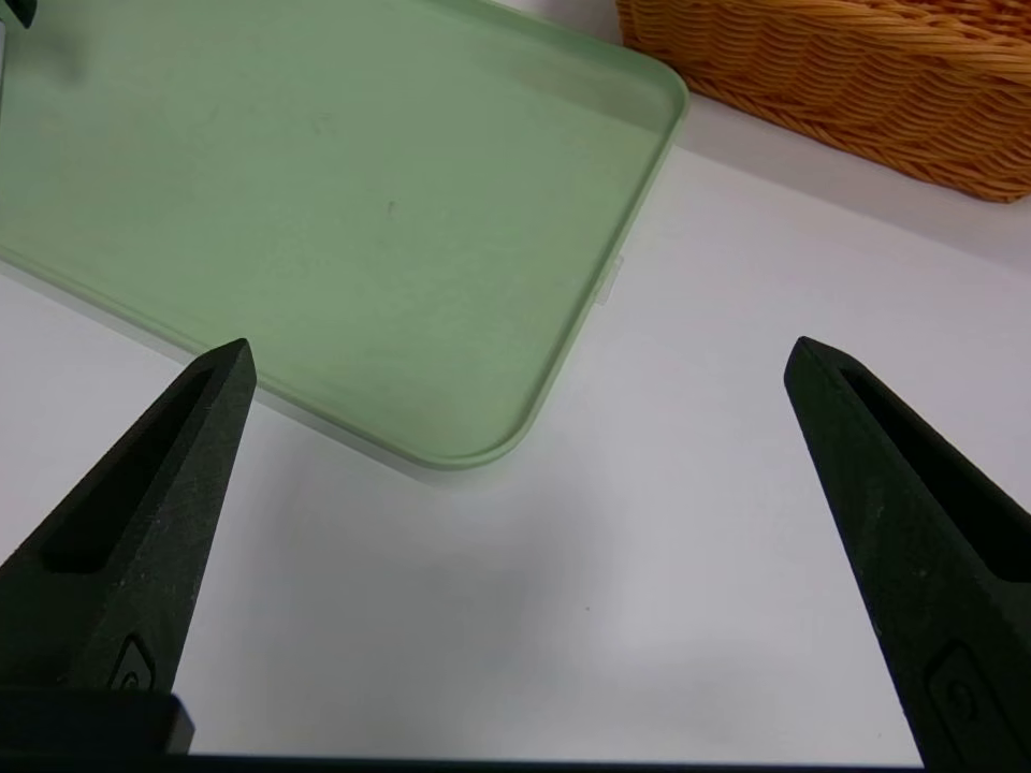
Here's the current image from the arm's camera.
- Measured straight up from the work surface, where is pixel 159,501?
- 17.8cm
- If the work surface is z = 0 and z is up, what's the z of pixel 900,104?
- 4.2cm
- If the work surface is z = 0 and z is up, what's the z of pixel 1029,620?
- 19.4cm
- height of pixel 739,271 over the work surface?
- 0.0cm
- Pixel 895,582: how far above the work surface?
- 17.7cm
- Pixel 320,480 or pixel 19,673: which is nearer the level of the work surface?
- pixel 320,480
